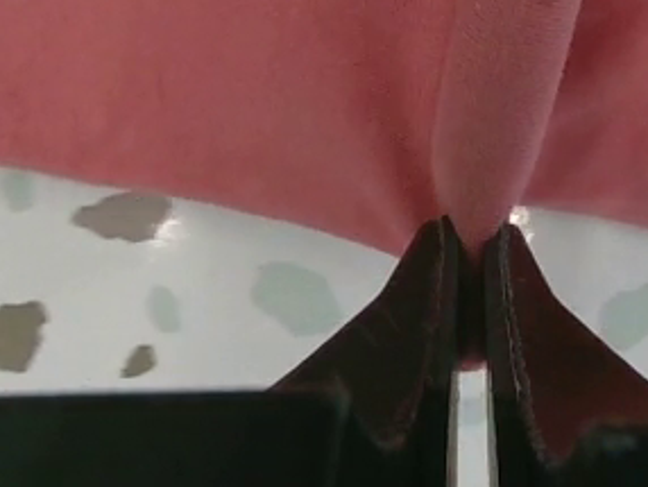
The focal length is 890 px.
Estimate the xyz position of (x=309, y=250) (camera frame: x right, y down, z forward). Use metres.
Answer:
(-0.003, 0.001, 0.198)

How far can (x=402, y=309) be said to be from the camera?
10.7cm

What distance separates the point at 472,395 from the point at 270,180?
70 mm

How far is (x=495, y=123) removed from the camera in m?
0.14

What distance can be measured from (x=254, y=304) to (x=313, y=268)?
1.6 cm

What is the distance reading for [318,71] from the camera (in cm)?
17.4

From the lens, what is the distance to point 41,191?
0.20m

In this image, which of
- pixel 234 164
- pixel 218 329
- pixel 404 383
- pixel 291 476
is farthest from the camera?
pixel 218 329

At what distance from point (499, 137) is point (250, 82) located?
2.42 inches

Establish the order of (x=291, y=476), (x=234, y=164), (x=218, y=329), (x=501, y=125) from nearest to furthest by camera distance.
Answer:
(x=291, y=476), (x=501, y=125), (x=234, y=164), (x=218, y=329)

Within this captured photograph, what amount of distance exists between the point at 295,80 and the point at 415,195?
0.03 meters

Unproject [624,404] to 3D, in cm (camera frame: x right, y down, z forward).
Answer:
(2.6, 1.4, 7.7)

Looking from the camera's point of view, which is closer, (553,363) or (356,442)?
(356,442)

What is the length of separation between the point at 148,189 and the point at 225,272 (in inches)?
1.00

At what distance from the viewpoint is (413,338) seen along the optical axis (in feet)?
0.32

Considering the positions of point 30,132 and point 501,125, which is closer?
point 501,125

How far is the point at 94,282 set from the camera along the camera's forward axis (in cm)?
20.8

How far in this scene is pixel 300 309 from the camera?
0.669 feet

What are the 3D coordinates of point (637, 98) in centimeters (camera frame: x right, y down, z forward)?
(5.8, -2.7, 15.7)

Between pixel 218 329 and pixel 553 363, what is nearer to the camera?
pixel 553 363

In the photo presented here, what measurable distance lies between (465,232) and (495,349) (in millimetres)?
45

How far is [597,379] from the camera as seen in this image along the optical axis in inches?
3.31

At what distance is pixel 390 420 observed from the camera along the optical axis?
0.08 meters
